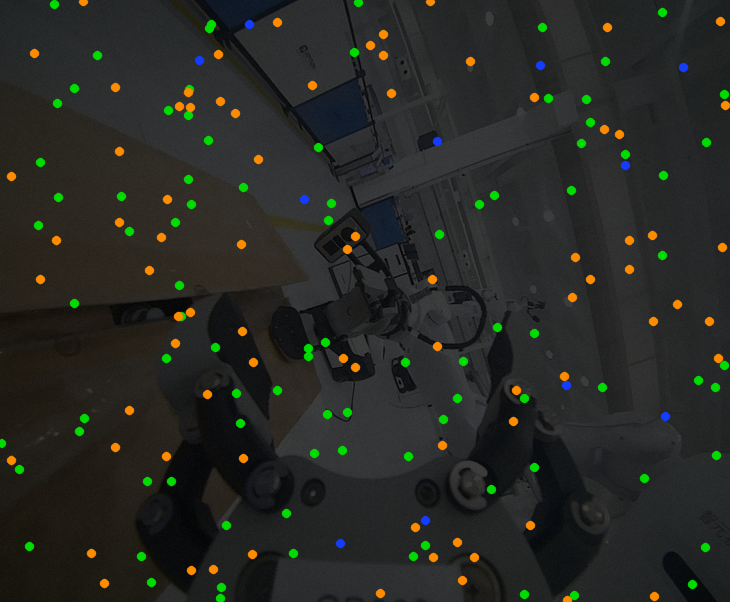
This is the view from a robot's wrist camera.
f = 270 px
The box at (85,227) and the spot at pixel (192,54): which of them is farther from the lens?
The spot at pixel (192,54)
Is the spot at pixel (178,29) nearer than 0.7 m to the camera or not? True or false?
False
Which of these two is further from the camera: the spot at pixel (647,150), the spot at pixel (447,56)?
The spot at pixel (447,56)
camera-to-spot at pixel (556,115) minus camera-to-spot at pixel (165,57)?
2.59 m
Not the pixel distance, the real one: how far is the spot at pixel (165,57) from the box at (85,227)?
2.18 m
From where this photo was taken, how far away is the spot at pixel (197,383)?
0.08 m
